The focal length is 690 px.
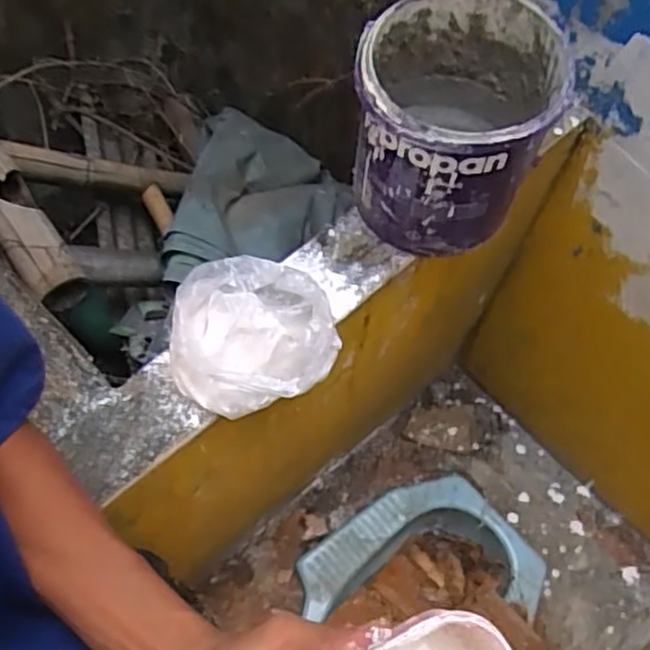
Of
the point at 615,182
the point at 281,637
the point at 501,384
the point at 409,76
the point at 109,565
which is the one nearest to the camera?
the point at 281,637

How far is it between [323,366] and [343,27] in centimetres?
65.6

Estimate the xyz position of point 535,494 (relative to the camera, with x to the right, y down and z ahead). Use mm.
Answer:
(413, 339, 1381)

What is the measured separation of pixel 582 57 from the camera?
82.3 cm

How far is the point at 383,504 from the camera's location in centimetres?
131.3

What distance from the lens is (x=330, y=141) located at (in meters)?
1.359

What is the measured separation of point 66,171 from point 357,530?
81.7 centimetres

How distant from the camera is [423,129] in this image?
610 mm

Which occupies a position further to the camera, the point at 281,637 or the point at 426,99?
the point at 426,99

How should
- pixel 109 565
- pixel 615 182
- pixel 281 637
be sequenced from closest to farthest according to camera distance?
pixel 281 637
pixel 109 565
pixel 615 182

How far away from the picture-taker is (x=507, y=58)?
0.732 metres

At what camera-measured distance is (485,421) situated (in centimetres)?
144.0

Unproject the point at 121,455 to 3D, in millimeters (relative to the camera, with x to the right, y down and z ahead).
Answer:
(-200, 129, 656)

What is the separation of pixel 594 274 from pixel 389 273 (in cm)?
39.5

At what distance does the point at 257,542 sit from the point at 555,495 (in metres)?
0.596

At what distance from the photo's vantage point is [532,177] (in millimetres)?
970

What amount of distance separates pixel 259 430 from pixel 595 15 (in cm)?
57.6

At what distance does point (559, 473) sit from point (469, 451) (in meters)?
0.183

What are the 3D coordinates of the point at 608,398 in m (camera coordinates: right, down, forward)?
(0.463, 0.127, 1.173)

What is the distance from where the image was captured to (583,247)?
99.2 cm

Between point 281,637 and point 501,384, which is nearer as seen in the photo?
point 281,637

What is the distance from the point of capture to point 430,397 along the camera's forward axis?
1.442 m

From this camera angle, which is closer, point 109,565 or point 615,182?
point 109,565
